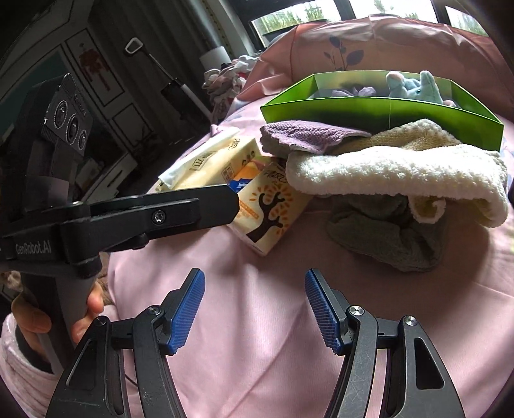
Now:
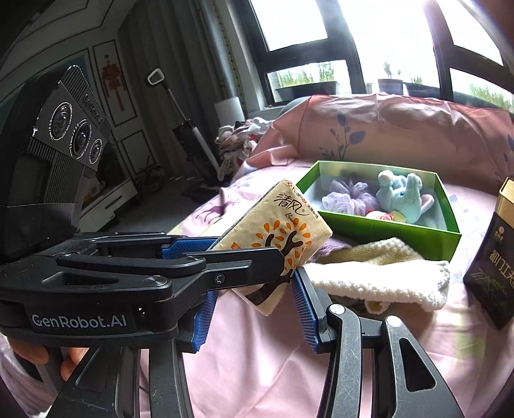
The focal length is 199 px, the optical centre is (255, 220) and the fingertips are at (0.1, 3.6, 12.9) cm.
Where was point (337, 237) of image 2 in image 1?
[349, 128]
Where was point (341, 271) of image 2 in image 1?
[363, 157]
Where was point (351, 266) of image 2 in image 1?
[376, 149]
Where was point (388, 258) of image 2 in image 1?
[425, 143]
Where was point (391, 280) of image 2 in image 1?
[443, 162]
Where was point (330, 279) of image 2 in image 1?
[349, 166]
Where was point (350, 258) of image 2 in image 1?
[372, 146]
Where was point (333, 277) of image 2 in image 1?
[354, 164]
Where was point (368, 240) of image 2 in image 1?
[390, 127]
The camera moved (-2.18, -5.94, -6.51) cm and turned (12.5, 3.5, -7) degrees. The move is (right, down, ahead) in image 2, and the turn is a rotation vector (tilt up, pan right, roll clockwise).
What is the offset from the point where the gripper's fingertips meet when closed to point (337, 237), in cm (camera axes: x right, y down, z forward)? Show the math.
Match in image 1: (349, 128)
Lens distortion: too large to triangulate
Estimated depth ≈ 23.3 cm
Right of the camera ≈ 10.4 cm
Down from the camera ≈ 2.2 cm
Offset = (right, down, depth) − fingertips = (10.4, 2.2, 23.3) − (0.1, 3.6, 12.9) = (10.3, -1.4, 10.4) cm
Between the fingers? no
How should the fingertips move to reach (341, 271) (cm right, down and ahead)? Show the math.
Match in image 1: (363, 157)
Lens distortion: too large to triangulate
Estimated depth ≈ 18.2 cm
Right of the camera ≈ 8.7 cm
Down from the camera ≈ 5.1 cm
Offset = (right, down, depth) − fingertips = (8.7, 5.1, 18.2) − (0.1, 3.6, 12.9) = (8.6, 1.5, 5.3) cm
Between the fingers? no
